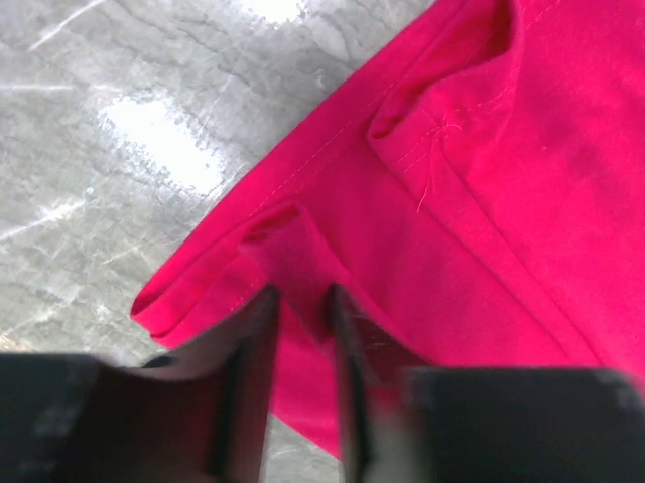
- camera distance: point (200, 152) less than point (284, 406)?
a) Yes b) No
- a
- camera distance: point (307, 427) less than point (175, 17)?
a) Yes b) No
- b
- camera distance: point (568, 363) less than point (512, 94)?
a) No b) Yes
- a
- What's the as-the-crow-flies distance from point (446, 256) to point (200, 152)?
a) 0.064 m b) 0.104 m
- b
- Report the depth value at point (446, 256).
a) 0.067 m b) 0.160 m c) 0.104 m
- b
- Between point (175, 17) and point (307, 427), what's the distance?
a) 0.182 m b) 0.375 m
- a
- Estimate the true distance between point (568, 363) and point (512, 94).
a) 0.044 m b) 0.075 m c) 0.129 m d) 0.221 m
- c
